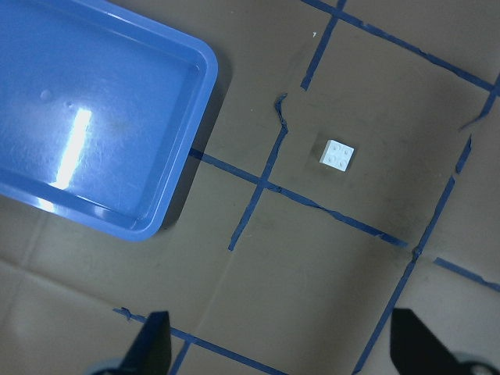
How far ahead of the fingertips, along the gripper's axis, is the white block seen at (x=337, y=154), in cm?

31.4cm

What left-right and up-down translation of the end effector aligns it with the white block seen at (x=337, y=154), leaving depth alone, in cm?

9.8cm to the right / 7.2cm up

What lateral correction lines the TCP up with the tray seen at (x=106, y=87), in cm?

20.0cm to the left

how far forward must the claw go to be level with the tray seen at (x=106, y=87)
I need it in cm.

32.1cm

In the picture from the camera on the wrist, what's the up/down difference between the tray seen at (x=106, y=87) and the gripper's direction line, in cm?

15.8cm up

